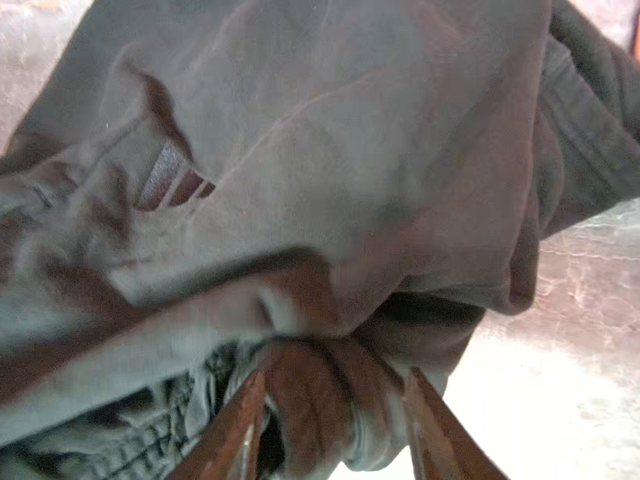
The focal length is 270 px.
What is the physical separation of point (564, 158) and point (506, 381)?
0.13 m

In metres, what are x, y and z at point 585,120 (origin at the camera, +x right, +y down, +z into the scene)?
(0.143, -0.060, 0.137)

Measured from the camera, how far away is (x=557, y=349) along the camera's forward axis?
0.17m

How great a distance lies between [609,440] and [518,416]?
0.05 m

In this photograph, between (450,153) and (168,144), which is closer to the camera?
(450,153)

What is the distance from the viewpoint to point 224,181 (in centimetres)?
14.3

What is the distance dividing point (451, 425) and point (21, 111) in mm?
332

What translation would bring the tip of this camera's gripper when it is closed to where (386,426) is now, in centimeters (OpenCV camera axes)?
(2.7, 3.0, 2.7)

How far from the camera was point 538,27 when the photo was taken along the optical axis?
0.398 ft

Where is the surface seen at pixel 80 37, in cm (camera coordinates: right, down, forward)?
(-17.1, -13.5, 19.5)

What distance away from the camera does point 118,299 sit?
14.5 centimetres

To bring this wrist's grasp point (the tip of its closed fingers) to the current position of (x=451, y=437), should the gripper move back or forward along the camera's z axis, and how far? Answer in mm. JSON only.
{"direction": "back", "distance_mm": 31}

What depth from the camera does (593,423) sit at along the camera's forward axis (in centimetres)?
16.0

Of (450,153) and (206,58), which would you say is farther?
(206,58)

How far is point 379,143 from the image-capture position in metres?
0.12

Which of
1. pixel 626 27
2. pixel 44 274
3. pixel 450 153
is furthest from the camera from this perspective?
pixel 626 27

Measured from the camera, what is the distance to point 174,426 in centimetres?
14.4

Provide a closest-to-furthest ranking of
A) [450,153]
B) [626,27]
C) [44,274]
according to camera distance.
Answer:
[450,153] → [44,274] → [626,27]

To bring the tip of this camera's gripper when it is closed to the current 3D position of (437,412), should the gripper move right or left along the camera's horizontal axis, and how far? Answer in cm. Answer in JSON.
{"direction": "right", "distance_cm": 2.9}

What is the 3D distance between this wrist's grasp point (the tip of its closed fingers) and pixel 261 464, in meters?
0.04

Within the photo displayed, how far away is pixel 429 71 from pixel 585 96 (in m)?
0.09

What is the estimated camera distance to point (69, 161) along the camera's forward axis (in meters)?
0.17

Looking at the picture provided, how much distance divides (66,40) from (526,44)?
1.043 ft

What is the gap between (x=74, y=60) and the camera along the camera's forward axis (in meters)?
0.20

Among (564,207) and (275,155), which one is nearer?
(275,155)

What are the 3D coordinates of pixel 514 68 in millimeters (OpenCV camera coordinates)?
(91, -75, 121)

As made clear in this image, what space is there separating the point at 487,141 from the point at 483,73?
0.03 m
